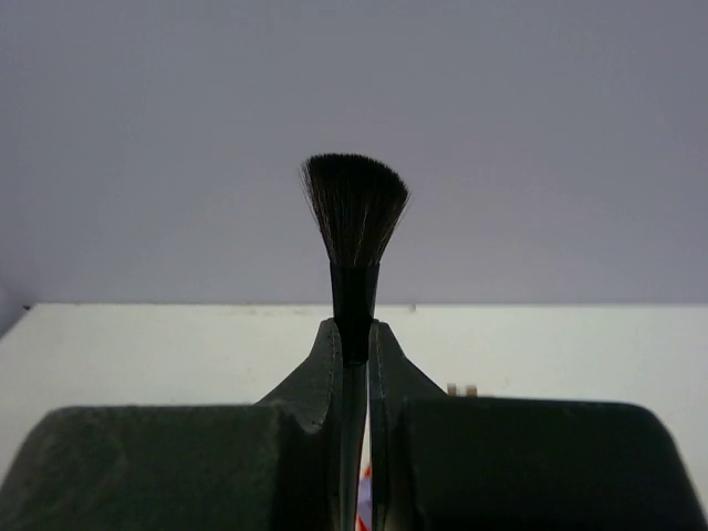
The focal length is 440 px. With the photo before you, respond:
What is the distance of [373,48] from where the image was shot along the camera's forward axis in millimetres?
391

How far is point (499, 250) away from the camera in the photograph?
50.6 cm

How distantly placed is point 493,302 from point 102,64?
1.707 feet

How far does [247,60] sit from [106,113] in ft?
0.620

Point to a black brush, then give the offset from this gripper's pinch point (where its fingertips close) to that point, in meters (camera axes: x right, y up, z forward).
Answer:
[354,209], offset (0.001, 0.039, -0.033)

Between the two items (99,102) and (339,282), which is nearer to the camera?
(339,282)

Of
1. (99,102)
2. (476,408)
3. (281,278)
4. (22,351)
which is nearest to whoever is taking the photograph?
(476,408)

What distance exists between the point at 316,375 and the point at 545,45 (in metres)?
0.380

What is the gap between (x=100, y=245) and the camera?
2.047ft

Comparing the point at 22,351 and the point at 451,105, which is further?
the point at 22,351

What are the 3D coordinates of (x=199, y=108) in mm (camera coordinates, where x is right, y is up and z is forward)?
(-170, 170, 460)

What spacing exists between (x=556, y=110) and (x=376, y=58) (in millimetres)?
172

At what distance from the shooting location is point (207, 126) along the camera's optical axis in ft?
1.548

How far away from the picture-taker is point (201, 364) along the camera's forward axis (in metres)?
0.568

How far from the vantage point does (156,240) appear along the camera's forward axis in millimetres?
598

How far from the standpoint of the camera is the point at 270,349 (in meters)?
0.568

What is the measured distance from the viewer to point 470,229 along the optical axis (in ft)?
1.627

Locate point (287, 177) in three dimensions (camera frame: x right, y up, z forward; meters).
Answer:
(-0.082, 0.103, 0.494)
